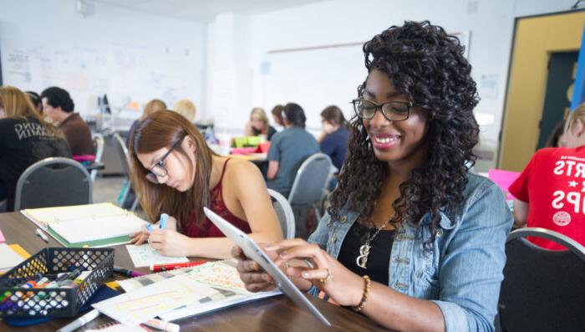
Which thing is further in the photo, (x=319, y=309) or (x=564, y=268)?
(x=564, y=268)

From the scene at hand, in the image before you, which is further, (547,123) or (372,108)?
(547,123)

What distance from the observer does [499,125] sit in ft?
13.5

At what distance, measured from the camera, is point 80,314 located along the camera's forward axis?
0.83 meters

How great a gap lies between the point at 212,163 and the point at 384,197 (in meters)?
0.68

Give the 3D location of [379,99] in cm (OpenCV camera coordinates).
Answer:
(21, -16, 97)

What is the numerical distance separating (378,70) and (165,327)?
717 mm

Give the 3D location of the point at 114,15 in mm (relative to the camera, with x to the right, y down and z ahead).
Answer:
(-2849, -2402, 6574)

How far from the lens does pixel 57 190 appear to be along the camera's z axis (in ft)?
7.42

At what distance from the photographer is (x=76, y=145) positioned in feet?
12.2

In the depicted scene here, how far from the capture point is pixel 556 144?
2.67 meters

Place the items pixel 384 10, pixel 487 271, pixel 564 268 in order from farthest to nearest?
pixel 384 10
pixel 564 268
pixel 487 271

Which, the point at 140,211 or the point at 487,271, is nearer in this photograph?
the point at 487,271

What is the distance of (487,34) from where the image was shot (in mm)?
4109

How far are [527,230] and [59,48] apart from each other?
6.70 metres

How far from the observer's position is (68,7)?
20.2 ft

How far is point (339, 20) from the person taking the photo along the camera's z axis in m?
5.56

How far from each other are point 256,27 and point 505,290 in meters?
6.24

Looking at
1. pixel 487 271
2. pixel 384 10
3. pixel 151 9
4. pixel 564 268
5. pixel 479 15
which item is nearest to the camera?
pixel 487 271

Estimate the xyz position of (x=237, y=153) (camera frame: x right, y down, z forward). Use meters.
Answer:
(-0.56, -0.13, 4.24)

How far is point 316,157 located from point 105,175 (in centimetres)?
428

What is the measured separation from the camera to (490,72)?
4.11 m

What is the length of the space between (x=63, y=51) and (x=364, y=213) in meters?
6.44
